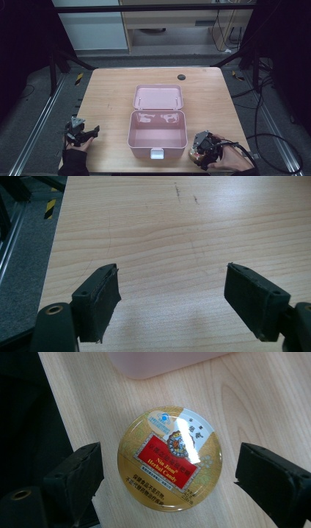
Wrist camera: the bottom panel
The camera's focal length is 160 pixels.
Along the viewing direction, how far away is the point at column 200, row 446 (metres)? 0.106 metres
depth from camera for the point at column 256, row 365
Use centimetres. 13.5 centimetres
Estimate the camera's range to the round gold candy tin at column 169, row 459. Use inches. 4.1 inches
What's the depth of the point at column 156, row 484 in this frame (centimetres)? 10.4 centimetres
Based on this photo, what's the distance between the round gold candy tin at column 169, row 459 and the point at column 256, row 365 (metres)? 0.113 metres
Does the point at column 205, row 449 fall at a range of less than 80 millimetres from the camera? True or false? false
